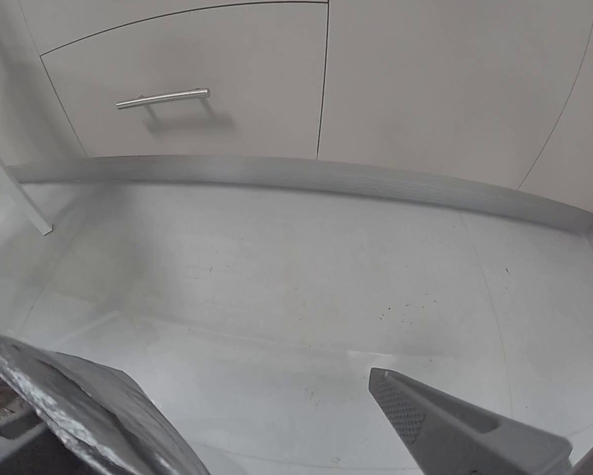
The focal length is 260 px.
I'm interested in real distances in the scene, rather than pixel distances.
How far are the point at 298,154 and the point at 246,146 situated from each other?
84 millimetres

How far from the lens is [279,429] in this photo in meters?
0.262

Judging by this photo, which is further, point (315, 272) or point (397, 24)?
point (315, 272)

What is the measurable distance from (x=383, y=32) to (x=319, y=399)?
0.443 meters

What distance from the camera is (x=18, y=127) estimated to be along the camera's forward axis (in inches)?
13.04

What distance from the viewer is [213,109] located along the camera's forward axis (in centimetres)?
34.6

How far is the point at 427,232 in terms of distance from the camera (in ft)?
1.567

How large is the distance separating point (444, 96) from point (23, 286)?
78.3 cm

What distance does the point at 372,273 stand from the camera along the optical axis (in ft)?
1.352

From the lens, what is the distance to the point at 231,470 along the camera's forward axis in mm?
224

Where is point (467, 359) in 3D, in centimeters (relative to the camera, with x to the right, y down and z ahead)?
(25.4, 17.0, 33.0)

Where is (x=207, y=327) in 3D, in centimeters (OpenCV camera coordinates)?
(-12.1, 12.6, 33.3)

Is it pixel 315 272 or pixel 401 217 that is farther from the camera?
pixel 401 217

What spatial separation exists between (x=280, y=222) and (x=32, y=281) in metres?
0.507

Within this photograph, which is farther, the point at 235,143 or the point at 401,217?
the point at 401,217

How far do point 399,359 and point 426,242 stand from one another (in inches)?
8.91

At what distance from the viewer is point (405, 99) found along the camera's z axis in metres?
0.324

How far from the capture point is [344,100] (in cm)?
33.3

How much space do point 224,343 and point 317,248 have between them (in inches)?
8.38

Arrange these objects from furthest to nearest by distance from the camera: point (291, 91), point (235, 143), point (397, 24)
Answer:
1. point (235, 143)
2. point (291, 91)
3. point (397, 24)

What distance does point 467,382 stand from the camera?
0.308 metres

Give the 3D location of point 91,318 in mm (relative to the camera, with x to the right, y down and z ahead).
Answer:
(-316, 128, 314)

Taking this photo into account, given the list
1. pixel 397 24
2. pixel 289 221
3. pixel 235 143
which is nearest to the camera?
pixel 397 24
